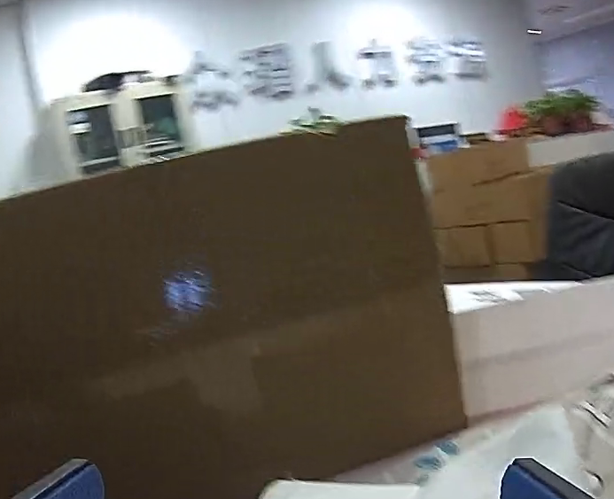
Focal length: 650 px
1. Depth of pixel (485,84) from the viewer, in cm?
547.3
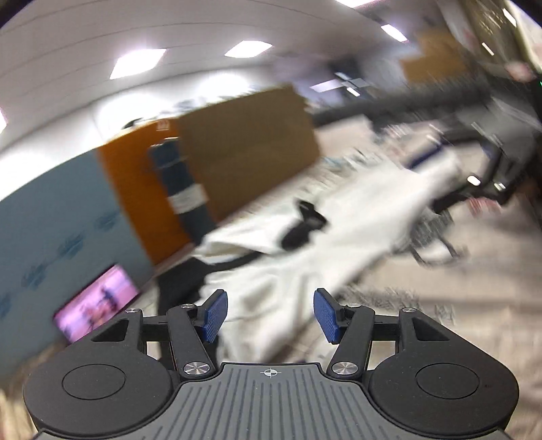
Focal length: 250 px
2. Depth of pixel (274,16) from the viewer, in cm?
281.5
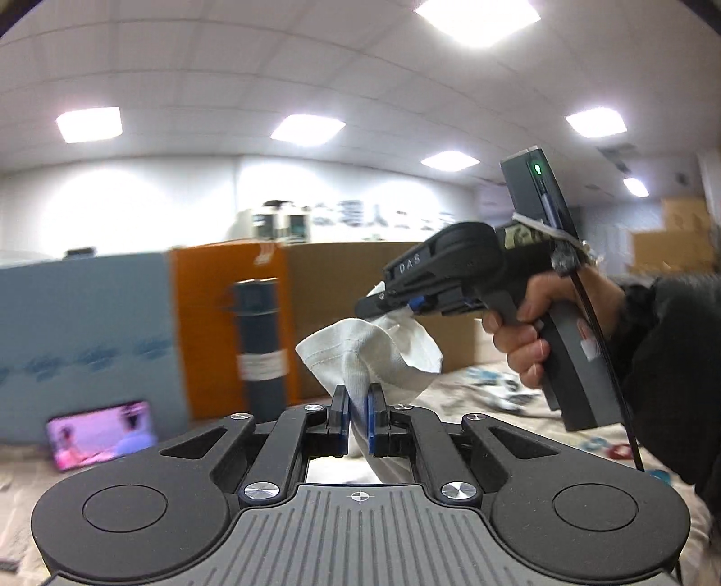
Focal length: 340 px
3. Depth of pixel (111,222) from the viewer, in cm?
290.8
